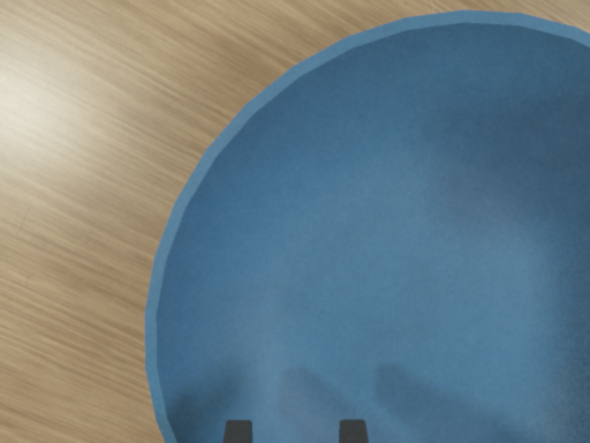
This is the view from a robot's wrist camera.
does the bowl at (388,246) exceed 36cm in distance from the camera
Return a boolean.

False

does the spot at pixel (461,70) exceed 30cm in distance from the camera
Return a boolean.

False

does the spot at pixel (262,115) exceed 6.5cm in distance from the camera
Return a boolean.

True

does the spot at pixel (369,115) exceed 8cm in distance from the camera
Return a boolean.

True

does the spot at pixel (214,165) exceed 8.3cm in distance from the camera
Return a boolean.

True

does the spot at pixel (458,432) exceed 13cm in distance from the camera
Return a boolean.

True

